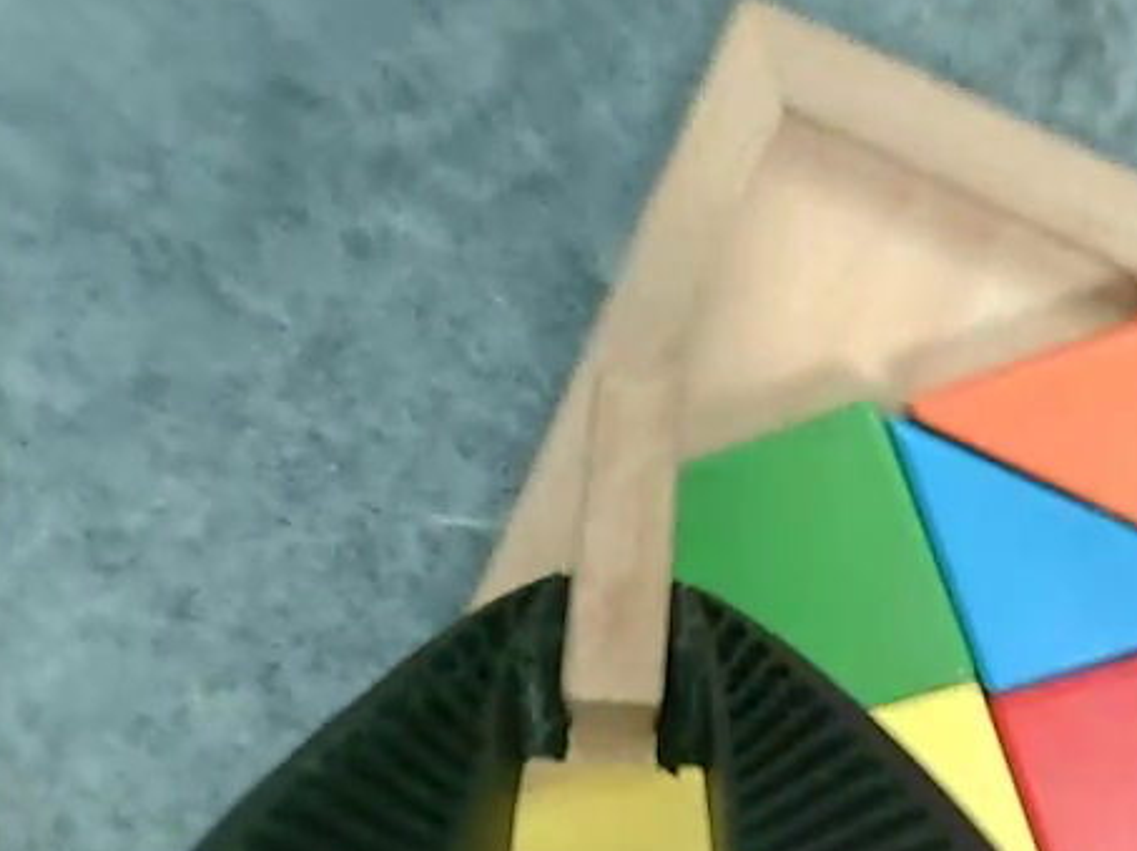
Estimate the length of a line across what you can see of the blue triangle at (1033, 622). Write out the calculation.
True size ~ 2.4 cm
Edge pixels: (1002, 690), (1088, 506)
Apparent size = sqrt((1088 - 1002)**2 + (690 - 506)**2) = 203 px
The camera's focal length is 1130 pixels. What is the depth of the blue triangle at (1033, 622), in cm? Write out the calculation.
Distance from the camera = focal length * true size / apparent size = 1130 * 2.4 / 203 = 13.4 cm
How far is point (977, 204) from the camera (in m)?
0.134
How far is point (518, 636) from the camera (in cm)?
11.3
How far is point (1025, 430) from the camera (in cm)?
13.2
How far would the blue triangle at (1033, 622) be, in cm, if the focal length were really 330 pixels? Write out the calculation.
Distance from the camera = focal length * true size / apparent size = 330 * 2.4 / 203 = 3.9 cm
